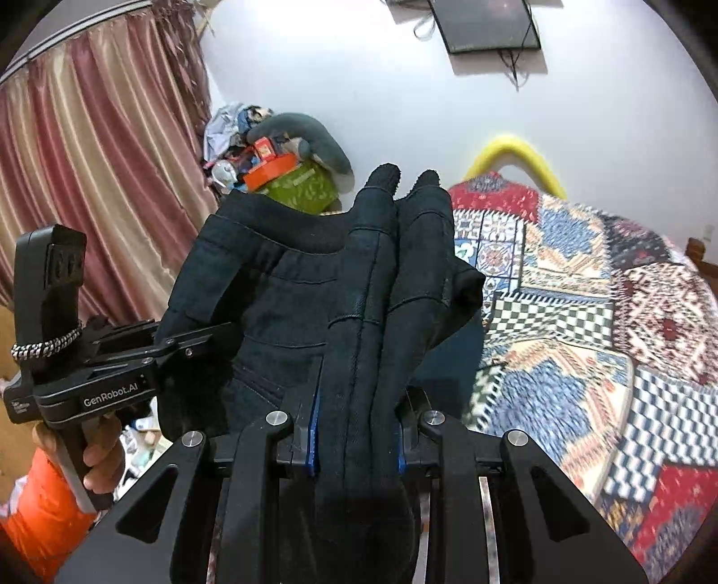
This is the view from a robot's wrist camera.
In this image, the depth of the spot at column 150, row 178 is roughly 114 cm.
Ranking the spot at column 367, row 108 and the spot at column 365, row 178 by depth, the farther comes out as the spot at column 365, row 178.
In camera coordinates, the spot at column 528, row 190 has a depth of 47 cm.
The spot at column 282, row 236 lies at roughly 18 cm from the camera.
